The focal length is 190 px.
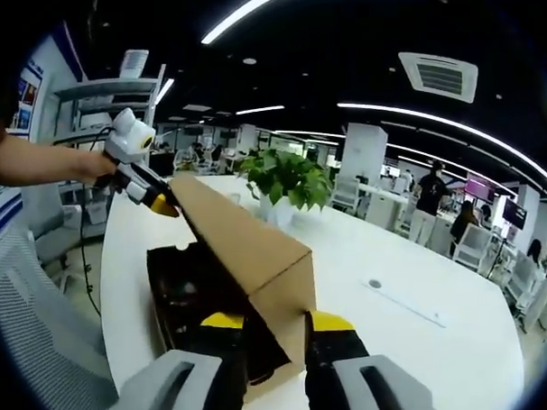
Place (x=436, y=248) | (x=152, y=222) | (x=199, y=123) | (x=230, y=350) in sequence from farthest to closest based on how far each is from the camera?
(x=199, y=123) → (x=436, y=248) → (x=152, y=222) → (x=230, y=350)

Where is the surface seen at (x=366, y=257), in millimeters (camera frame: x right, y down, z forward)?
(322, 177, 591)

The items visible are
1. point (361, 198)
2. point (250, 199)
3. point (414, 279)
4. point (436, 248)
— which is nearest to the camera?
point (414, 279)

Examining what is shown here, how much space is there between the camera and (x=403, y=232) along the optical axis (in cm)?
249.8

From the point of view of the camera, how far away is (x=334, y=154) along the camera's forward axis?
18.262 feet

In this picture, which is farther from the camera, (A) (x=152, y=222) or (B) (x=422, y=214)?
(B) (x=422, y=214)

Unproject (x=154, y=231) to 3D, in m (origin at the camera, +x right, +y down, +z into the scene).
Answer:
(-0.396, 0.079, 0.545)

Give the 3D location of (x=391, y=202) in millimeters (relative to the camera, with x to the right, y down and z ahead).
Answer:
(1868, -78, 2630)

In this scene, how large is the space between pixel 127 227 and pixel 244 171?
1.596 feet

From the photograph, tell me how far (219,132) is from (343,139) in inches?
157.95

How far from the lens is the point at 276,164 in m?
0.625

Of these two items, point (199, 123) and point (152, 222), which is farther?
point (199, 123)

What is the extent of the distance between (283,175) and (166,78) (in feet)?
13.181

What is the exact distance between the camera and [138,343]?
0.179 m

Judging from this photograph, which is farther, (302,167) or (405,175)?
(405,175)

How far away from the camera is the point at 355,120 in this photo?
4.980 m

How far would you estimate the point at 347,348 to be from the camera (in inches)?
2.29

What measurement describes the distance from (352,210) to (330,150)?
3.084m

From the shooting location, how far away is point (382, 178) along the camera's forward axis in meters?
4.853

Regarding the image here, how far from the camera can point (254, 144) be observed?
19.420ft

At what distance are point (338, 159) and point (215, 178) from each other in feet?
15.670

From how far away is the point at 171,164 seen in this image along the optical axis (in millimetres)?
2687

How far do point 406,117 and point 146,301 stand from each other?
542.1cm
